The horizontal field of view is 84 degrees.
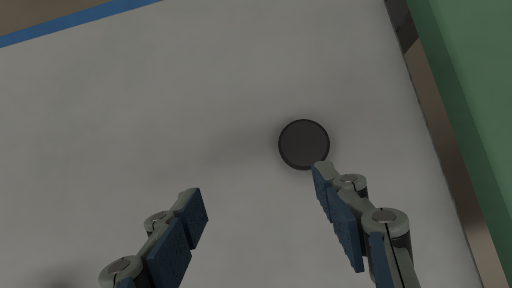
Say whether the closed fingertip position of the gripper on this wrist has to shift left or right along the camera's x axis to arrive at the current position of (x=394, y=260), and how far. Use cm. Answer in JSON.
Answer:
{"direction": "right", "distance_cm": 3.9}

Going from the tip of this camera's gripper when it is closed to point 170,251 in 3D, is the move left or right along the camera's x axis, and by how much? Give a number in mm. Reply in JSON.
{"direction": "left", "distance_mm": 40}

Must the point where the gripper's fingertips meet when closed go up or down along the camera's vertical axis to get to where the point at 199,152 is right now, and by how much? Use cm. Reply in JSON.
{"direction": "up", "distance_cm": 2.7}

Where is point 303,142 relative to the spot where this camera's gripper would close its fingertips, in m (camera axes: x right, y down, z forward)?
(0.045, -0.037, 0.109)

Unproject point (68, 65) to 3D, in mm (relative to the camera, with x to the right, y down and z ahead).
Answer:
(-223, -93, 339)

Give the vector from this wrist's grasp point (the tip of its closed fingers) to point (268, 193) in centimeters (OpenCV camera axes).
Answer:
(1.2, 1.4, 12.2)

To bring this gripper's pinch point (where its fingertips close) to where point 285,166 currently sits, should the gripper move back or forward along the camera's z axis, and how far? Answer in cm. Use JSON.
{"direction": "forward", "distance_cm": 12.4}

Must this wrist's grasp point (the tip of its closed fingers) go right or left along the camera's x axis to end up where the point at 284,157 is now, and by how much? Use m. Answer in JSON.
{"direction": "right", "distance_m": 0.027}

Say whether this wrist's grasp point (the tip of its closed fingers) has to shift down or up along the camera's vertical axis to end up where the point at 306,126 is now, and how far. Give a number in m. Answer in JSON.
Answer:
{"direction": "up", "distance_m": 0.053}

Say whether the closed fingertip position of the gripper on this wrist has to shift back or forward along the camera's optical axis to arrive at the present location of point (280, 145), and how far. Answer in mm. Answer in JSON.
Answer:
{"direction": "forward", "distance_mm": 111}

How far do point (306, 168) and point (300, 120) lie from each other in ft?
0.155

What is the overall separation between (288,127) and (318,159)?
42 millimetres

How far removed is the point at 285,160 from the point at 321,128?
0.046 metres

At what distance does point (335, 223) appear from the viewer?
0.134m

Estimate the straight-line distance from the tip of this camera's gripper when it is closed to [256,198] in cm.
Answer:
12.4

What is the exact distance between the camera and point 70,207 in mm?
311

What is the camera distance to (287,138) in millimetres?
278

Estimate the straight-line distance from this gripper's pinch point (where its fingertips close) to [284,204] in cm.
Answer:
12.4

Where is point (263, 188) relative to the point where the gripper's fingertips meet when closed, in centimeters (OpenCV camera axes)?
(0.7, 0.9, 12.3)

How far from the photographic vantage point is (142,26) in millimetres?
336
